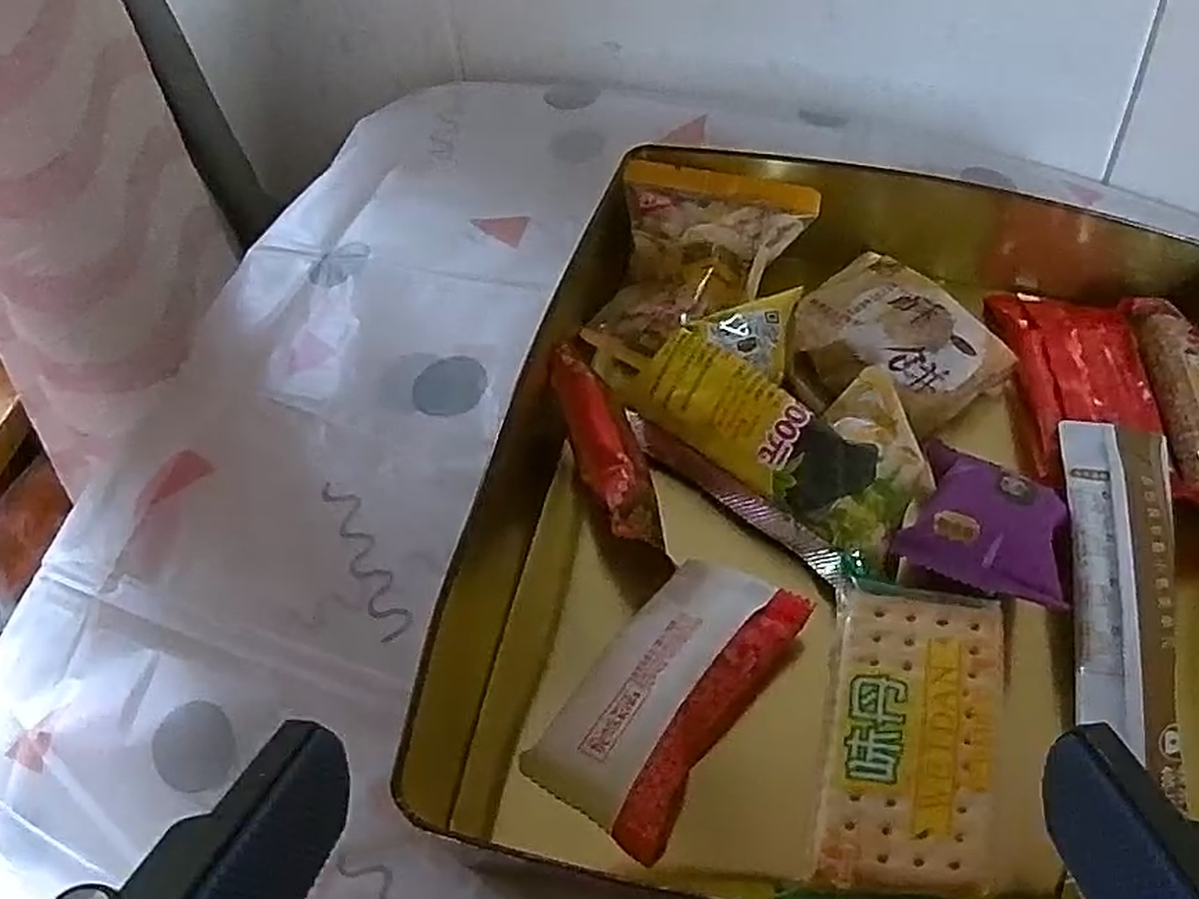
To shift a zoomed-in viewing window from the red pack seen at (1077, 372) over to the white-and-red pack seen at (675, 705), would the window move left or right?
left
If a robot that mixes up left and right were told to grab the one on the right in this view, which of the white-and-red pack seen at (675, 705) or the long gold stick pack seen at (1119, 608) would it grab?
the white-and-red pack
Imagine arms parked at each side of the frame. Which arm, left or right, would need to stretch less to reach the long gold stick pack seen at (1119, 608)?
right
To push the purple pack seen at (980, 538) off the nearer of the photo's left and right edges, which side of it do I poke, right or left?
left
